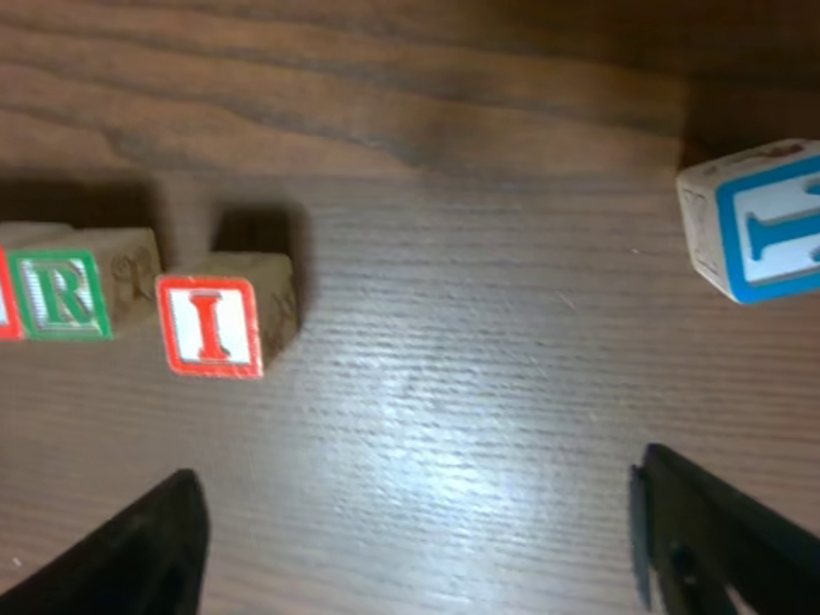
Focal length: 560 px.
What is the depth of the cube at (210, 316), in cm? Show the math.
True size ≈ 4.0 cm
Endpoints: (161, 316), (296, 316)
Size in pixels = 296 − 161 = 135 px
Distance from the camera = focal length × true size ÷ size in pixels = 560 × 4.0 ÷ 135 = 16.6 cm
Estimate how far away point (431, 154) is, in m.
0.161
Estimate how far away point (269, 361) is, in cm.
16.2
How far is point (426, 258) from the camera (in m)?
0.171
